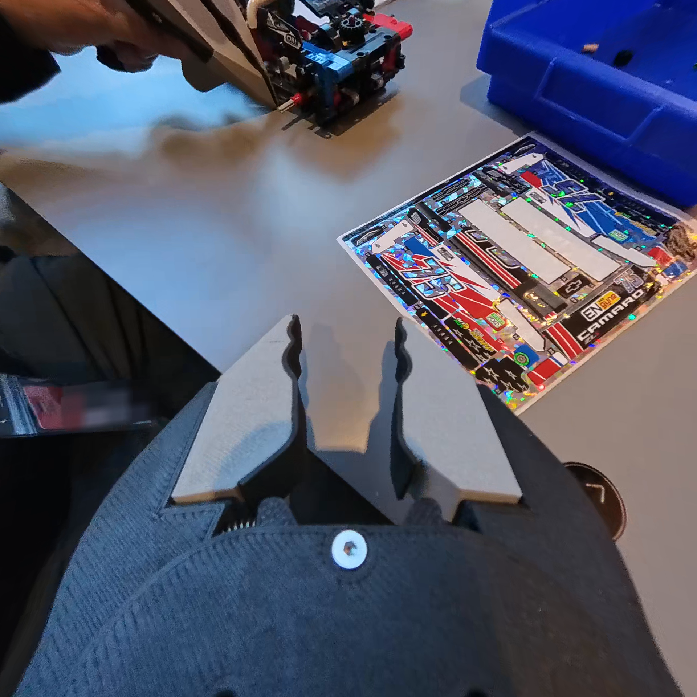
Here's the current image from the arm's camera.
Prompt: For this image, determine the depth of point 527,72.
Response: Somewhere near 21.9 centimeters.

Prompt: Check whether the distance from the camera to point 508,208 is below 40 centimeters.
Response: Yes

Prompt: camera to point 275,61 distance pls
Response: 26.2 centimeters, roughly.

Prompt: Can you tell how far point 656,393 is from the camera?
Response: Around 15.6 centimeters.

Prompt: Farther one, point 383,385 or point 447,611?
Response: point 383,385

Prompt: Please tell me the depth of point 223,673 as seen from the camera.
Response: Roughly 3.8 centimeters from the viewpoint.

